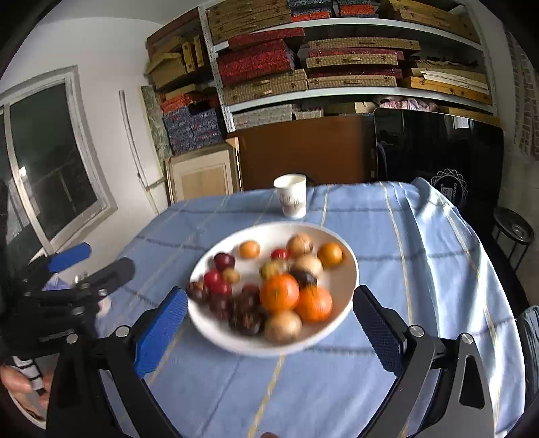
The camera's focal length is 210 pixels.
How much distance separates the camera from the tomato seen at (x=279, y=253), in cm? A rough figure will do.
Seen from the camera, the tomato seen at (x=279, y=253) lies at a depth of 33 centimeters.
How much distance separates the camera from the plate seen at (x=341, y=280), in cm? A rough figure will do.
Seen from the camera, the plate seen at (x=341, y=280) lies at a depth of 28 centimeters.
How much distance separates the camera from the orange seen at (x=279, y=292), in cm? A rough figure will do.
Seen from the camera, the orange seen at (x=279, y=292) lies at a depth of 22 centimeters.
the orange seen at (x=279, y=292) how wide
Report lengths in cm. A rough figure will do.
To grasp the orange seen at (x=279, y=292), the gripper must open about 4 centimeters.
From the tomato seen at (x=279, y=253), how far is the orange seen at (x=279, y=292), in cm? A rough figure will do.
The estimated distance from the orange seen at (x=279, y=292) to the tomato seen at (x=279, y=253) is 12 centimeters.
